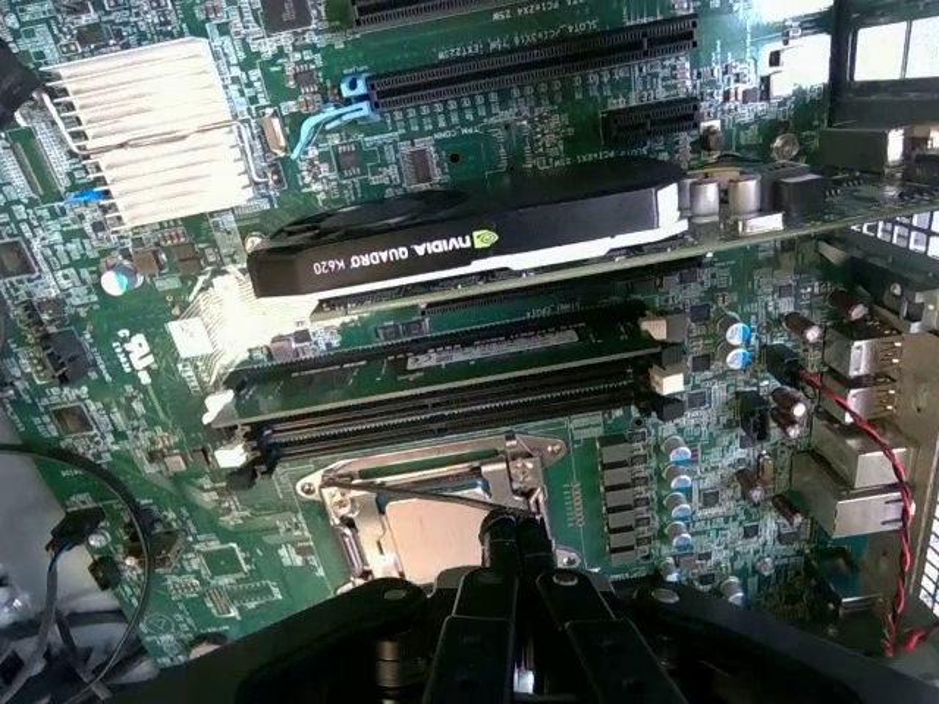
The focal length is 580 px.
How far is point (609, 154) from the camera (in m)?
0.17
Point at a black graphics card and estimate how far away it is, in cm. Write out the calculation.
Position in the image: (575, 213)
Edge pixels: (248, 265), (677, 197)
Span in the image = sqrt((677 - 248)**2 + (265 - 197)**2) = 434 px
Physical span ~ 8.6 cm
Distance from the camera = focal length * physical span / span in the image = 580 * 8.6 / 434 = 11.5 cm
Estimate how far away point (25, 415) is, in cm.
20.4
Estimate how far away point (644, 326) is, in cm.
17.4
